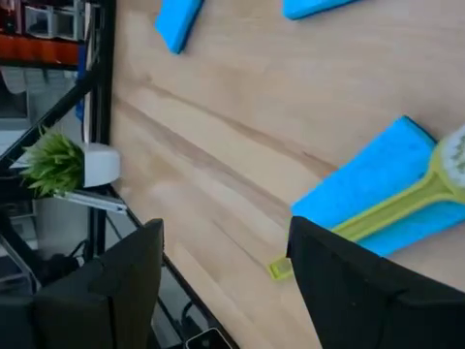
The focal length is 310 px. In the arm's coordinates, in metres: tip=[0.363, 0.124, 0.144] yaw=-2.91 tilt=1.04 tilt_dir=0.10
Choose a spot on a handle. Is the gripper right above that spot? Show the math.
Handle: at (429, 192)
Spot straight below the gripper: (410, 182)
Offset right in the picture ≈ 0.013 m
Offset up in the picture ≈ -0.001 m
Picture right, in the arm's axes = (cos(yaw), sin(yaw)) = (cos(-2.91), sin(-2.91)) = (-0.973, -0.230)
Picture up, in the arm's axes = (-sin(yaw), cos(yaw)) = (0.230, -0.973)
Move = offset right * picture right + offset up * picture up = 0.013 * (-0.973, -0.230) + (-0.001) * (0.230, -0.973) = (-0.013, -0.002) m
Target = tip + move = (0.363, 0.124) + (-0.013, -0.002) = (0.350, 0.122) m
Distance to move = sqrt((-0.013)^2 + (-0.002)^2) = 0.013 m
Lined up (within 0.02 m)? 0.013 < 0.02, so yes
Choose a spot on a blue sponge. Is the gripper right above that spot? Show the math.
Blue sponge: at (388, 166)
Spot straight below the gripper: (410, 182)
Offset right in the picture ≈ -0.013 m
Offset up in the picture ≈ 0.007 m
Picture right, in the arm's axes = (cos(yaw), sin(yaw)) = (cos(-2.91), sin(-2.91)) = (-0.973, -0.230)
Picture up, in the arm's axes = (-sin(yaw), cos(yaw)) = (0.230, -0.973)
Move = offset right * picture right + offset up * picture up = -0.013 * (-0.973, -0.230) + 0.007 * (0.230, -0.973) = (0.014, -0.004) m
Target = tip + move = (0.363, 0.124) + (0.014, -0.004) = (0.377, 0.120) m
Distance to move = sqrt(0.014^2 + (-0.004)^2) = 0.015 m
Lined up (within 0.02 m)? 0.015 < 0.02, so yes
